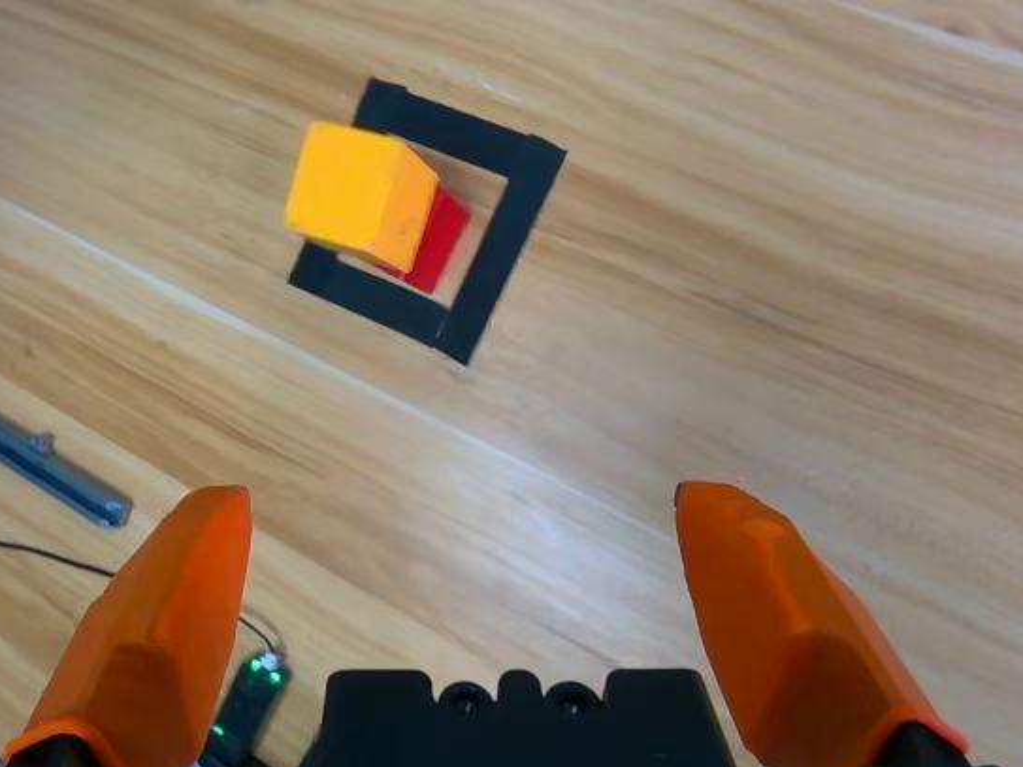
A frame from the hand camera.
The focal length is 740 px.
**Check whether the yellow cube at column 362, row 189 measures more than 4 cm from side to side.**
yes

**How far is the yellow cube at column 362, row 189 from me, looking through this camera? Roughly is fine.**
26 cm

